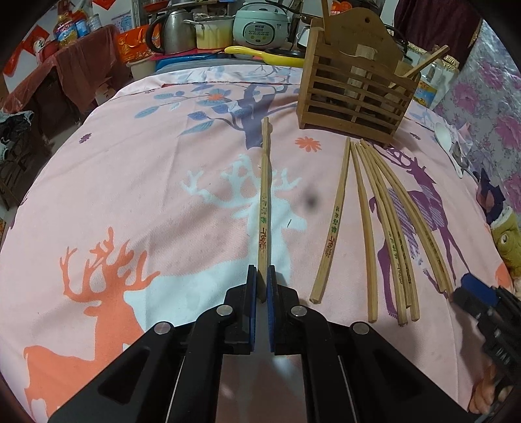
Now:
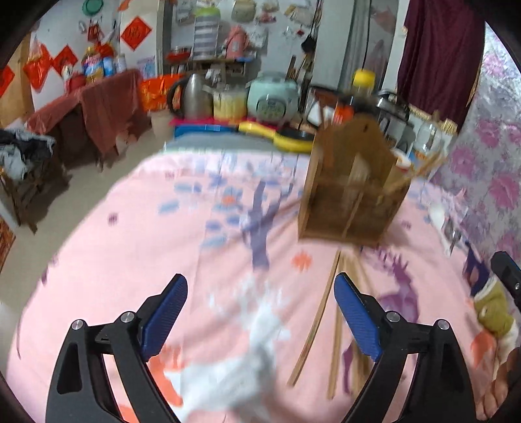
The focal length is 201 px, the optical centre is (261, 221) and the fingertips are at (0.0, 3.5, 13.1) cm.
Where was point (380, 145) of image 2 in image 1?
[384, 36]
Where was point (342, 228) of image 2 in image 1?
[350, 116]
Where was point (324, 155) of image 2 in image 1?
[324, 29]
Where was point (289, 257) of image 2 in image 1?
[291, 139]
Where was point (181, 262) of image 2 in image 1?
[156, 152]
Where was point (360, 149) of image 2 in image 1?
[362, 40]
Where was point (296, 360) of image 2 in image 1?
[319, 260]
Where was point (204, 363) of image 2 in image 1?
[180, 273]
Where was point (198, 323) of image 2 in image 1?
[172, 214]
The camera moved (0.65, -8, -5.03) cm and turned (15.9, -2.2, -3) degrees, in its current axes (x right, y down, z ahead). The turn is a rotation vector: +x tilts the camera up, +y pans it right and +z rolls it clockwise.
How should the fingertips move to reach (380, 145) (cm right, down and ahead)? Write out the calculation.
Same point in image 1: (384, 36)
Lens distortion: too large to triangulate
Estimated depth ≈ 25.2 cm
Right of the camera ≈ 18.3 cm
Down from the camera ≈ -11.7 cm
From the fingertips = (right, down, depth) - fingertips = (18.3, -11.7, 25.2) - (0.0, 3.5, 13.1) = (18.3, -15.2, 12.1) cm
Between the fingers? no
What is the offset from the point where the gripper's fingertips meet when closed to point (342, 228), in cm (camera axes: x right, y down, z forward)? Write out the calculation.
Same point in image 1: (350, 116)
Lens distortion: too large to triangulate
Estimated depth ≈ 28.8 cm
Right of the camera ≈ 12.3 cm
Down from the camera ≈ 1.0 cm
From the fingertips = (right, down, depth) - fingertips = (12.3, 1.0, 28.8) - (0.0, 3.5, 13.1) = (12.3, -2.5, 15.7) cm
Between the fingers? no
